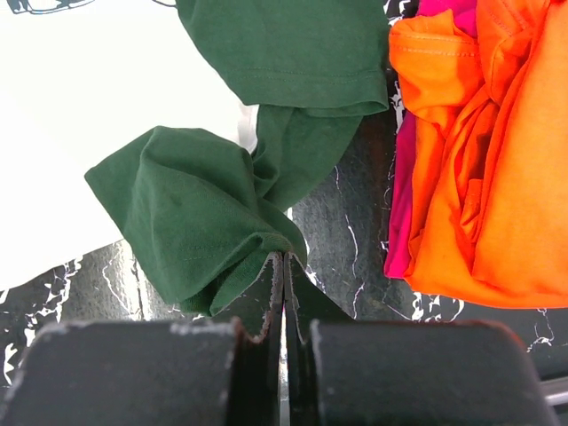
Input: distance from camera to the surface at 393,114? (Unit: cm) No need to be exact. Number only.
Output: 30
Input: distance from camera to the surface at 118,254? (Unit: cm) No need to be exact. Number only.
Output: 27
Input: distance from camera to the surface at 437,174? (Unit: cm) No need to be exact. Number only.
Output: 25
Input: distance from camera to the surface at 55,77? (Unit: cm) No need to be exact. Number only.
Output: 26
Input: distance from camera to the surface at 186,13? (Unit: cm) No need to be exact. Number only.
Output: 24
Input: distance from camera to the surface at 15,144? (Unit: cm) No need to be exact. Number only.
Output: 26
